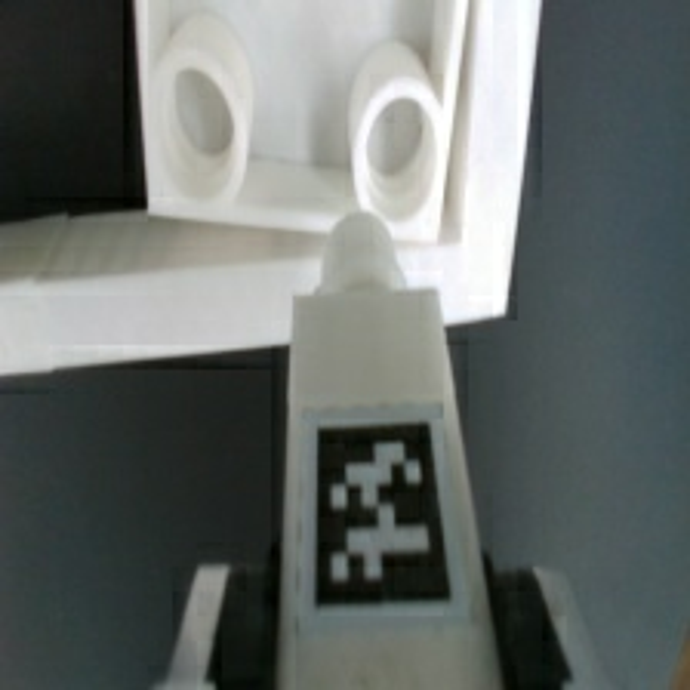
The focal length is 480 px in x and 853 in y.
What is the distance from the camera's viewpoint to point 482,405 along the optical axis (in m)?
0.239

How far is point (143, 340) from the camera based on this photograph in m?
0.182

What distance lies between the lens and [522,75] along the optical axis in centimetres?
16.2

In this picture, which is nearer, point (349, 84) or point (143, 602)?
point (349, 84)

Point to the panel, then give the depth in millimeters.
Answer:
(303, 69), 183 millimeters

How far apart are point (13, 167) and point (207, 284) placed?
8.1 centimetres

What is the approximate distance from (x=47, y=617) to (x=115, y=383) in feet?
0.341

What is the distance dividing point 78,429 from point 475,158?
0.613 ft

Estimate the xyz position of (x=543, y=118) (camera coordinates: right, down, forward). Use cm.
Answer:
(7.8, -5.0, 19.7)

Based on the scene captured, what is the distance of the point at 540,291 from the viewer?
222 mm

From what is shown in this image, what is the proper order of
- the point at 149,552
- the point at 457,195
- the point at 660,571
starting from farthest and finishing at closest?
the point at 660,571 → the point at 149,552 → the point at 457,195

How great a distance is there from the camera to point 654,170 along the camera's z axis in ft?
0.682

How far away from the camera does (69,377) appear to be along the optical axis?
215mm

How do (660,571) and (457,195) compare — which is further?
(660,571)

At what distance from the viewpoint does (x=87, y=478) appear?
234mm

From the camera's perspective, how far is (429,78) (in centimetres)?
18.0

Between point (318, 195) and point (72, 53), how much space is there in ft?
0.303

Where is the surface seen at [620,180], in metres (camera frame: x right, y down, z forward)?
(0.115, -0.038, 0.208)
